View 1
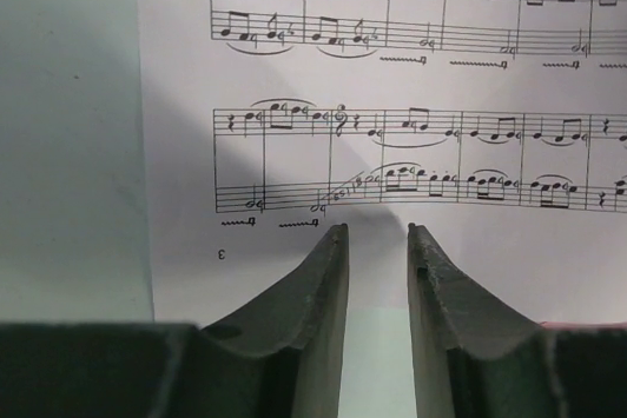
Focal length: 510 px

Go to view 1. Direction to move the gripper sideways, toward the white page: right.
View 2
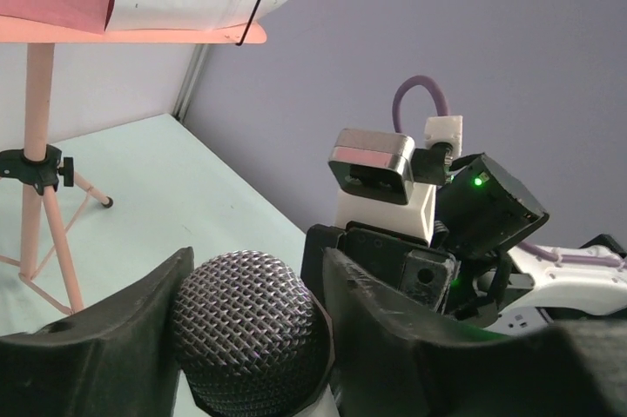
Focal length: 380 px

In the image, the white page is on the left.
